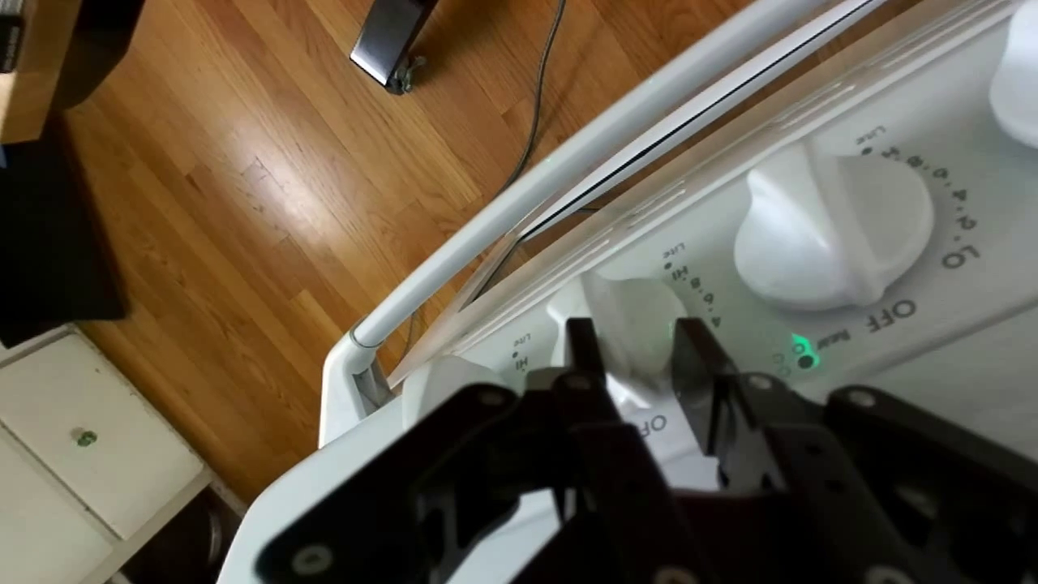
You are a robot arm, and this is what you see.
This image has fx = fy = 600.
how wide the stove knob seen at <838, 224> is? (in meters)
0.046
